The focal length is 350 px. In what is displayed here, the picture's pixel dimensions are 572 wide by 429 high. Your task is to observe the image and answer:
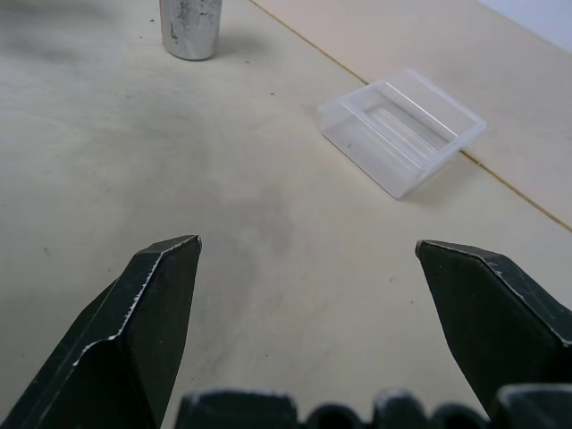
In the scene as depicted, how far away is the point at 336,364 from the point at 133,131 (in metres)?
0.207

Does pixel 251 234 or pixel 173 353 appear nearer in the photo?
pixel 173 353

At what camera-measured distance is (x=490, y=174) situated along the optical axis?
1.014 ft

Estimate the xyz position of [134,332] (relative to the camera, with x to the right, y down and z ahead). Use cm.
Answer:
(-2.5, 2.1, 6.1)

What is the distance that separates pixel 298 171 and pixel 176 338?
7.88 inches

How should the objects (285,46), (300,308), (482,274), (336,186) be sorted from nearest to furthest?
(482,274)
(300,308)
(336,186)
(285,46)

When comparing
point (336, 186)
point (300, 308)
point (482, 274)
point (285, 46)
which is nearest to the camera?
point (482, 274)

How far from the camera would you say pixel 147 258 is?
75 mm

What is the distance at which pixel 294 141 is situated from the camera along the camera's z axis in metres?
0.286

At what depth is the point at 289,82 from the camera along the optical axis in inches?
13.09

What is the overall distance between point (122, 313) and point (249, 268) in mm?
149

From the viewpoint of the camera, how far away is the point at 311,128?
0.988 ft

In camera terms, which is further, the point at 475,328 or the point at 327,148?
the point at 327,148

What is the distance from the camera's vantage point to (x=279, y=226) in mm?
232

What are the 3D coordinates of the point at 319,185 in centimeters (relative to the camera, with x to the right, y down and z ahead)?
(2.8, -2.0, 26.3)

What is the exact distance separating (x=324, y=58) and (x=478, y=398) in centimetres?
35.5

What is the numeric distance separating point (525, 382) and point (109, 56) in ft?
1.142

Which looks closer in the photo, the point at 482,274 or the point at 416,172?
the point at 482,274

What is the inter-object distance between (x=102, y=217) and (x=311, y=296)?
0.432 ft

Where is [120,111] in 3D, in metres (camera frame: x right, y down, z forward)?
(-0.122, -0.076, 0.265)

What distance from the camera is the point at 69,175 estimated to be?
221 mm

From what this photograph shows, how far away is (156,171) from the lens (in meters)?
0.239

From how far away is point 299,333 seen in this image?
188mm
